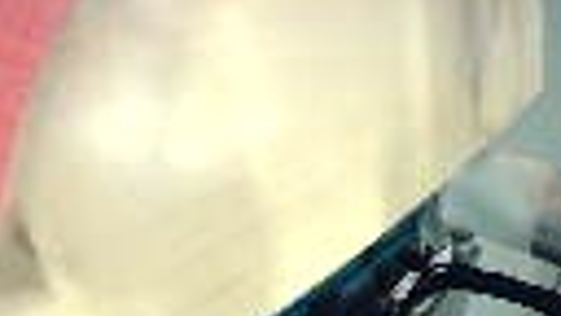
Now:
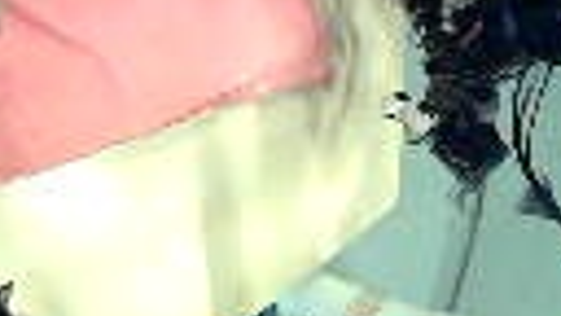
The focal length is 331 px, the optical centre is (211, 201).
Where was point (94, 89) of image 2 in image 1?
out of view
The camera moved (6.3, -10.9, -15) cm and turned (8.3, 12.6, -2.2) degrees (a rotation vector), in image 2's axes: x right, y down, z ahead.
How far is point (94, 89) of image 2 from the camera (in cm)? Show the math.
Same point in image 1: out of view, so can't triangulate
Depth by eye ≈ 19.9 cm
